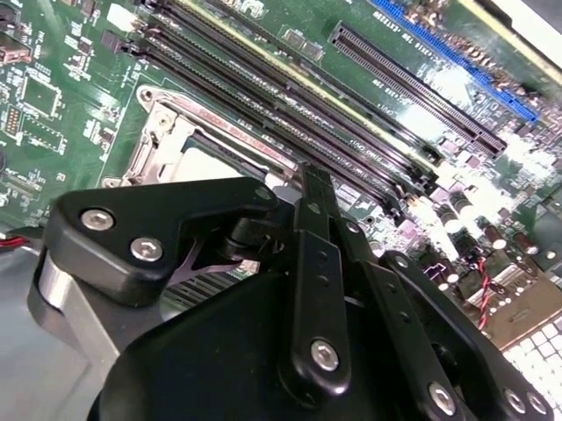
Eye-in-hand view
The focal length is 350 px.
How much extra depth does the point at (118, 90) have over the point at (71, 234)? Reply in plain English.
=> About 9.2 centimeters.
